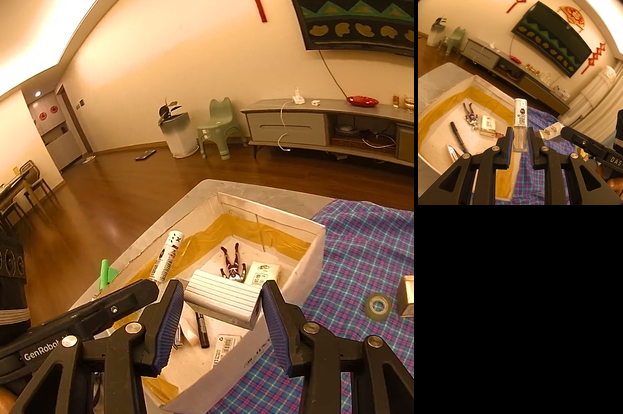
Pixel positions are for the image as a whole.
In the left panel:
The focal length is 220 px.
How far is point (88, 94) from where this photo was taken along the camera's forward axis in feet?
11.086

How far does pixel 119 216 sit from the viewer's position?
1.831m

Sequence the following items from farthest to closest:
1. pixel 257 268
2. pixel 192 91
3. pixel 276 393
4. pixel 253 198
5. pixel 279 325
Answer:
1. pixel 192 91
2. pixel 253 198
3. pixel 257 268
4. pixel 276 393
5. pixel 279 325

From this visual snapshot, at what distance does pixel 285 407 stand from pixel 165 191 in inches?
71.37

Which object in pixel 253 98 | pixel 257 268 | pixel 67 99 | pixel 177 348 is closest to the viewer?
pixel 177 348

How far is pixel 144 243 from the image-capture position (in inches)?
23.04

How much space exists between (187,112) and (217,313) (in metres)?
2.511

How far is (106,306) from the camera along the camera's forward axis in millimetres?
130

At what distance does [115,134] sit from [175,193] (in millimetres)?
2624

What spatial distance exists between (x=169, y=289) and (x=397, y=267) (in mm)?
412

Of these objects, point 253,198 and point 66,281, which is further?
point 66,281

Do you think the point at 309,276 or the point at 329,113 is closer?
the point at 309,276

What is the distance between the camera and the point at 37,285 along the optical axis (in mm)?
1444

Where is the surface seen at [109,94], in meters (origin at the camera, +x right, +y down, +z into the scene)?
(-1.573, -1.836, 3.003)

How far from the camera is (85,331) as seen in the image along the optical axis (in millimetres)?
103

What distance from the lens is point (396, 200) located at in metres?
0.968

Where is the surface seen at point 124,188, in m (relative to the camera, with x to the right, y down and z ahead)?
(-0.879, -0.208, 2.277)

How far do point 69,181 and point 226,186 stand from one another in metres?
4.121

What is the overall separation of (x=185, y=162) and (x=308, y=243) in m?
2.039

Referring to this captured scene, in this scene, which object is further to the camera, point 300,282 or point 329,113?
point 329,113

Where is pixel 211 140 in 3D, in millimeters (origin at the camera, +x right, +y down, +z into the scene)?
(31, -609, 1957)

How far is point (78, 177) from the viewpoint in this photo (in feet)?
11.840

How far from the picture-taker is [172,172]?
7.149 feet
